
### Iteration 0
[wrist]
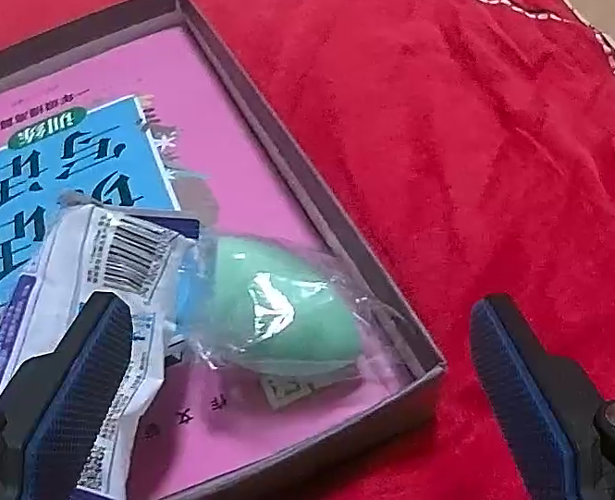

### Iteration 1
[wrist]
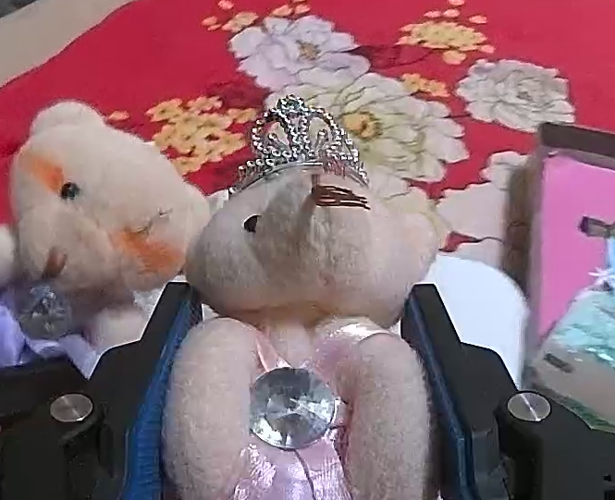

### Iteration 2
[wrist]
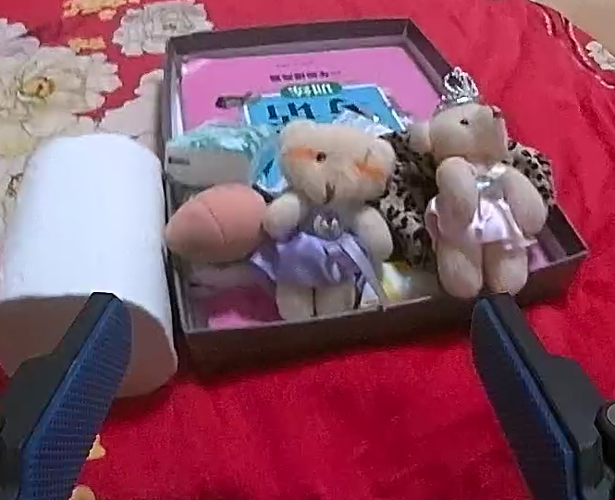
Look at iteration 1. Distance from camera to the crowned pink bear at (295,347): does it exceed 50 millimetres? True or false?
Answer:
true
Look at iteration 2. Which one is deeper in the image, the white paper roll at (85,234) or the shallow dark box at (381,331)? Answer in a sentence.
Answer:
Between the shallow dark box at (381,331) and the white paper roll at (85,234), the greater distance from the camera belongs to the shallow dark box.
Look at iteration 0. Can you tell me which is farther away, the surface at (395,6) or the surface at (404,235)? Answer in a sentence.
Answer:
Between the surface at (395,6) and the surface at (404,235), the one lying at greater depth is the surface at (395,6).
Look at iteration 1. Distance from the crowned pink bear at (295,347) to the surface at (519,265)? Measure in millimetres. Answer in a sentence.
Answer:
The real-world distance between the surface at (519,265) and the crowned pink bear at (295,347) is approximately 250 millimetres.
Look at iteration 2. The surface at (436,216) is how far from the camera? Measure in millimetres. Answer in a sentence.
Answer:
Measured from the camera, the surface at (436,216) is 274 millimetres away.
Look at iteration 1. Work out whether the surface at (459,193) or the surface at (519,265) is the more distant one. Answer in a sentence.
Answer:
Comparing how far the surface at (459,193) and the surface at (519,265) are from the camera, the farther is the surface at (459,193).
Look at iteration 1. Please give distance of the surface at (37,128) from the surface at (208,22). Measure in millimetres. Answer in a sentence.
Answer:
The actual distance between the surface at (37,128) and the surface at (208,22) is close to 481 millimetres.
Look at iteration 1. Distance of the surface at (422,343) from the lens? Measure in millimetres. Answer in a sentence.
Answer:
The camera sees the surface at (422,343) at a depth of 102 millimetres.
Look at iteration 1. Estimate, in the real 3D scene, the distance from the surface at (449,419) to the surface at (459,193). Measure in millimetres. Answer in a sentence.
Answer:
Going straight from the surface at (449,419) to the surface at (459,193) covers 304 millimetres.
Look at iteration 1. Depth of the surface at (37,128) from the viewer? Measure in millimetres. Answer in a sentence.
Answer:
From the lens, the surface at (37,128) is about 150 millimetres away.
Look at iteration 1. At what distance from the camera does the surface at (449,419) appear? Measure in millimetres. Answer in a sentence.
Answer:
As far as I can tell, the surface at (449,419) is 84 millimetres from the camera.
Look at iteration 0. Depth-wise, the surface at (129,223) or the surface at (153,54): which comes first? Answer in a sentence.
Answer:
Of the surface at (129,223) and the surface at (153,54), nearest the camera position is the surface at (129,223).
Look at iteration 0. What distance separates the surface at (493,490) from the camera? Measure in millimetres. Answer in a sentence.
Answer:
The image puts the surface at (493,490) at a depth of 157 millimetres.
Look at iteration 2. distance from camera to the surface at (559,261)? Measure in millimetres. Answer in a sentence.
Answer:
As far as I can tell, the surface at (559,261) is 296 millimetres from the camera.
